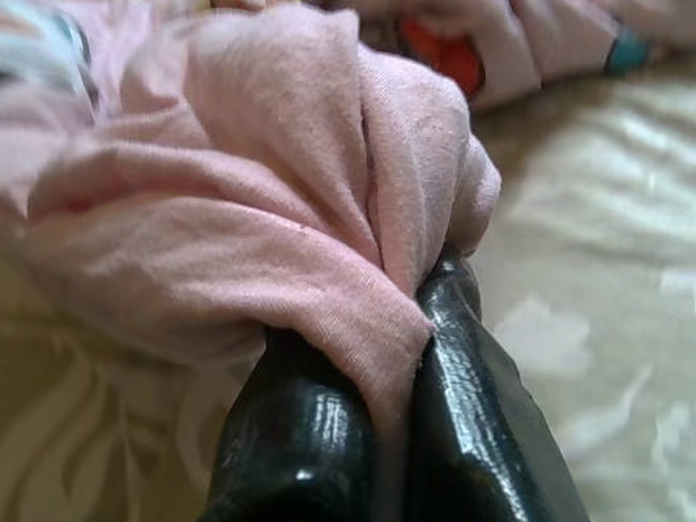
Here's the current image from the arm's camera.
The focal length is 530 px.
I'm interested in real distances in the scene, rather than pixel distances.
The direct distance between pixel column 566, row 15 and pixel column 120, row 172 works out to 11.2 inches.
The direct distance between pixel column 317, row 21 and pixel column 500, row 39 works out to 8.4 inches.
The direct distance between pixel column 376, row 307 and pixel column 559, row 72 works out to 11.6 inches.
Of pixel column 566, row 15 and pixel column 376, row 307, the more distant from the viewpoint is pixel column 566, row 15.
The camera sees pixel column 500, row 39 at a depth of 10.3 inches.
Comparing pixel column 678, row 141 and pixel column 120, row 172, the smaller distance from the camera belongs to pixel column 120, row 172.
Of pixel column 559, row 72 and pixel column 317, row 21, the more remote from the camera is pixel column 559, row 72.
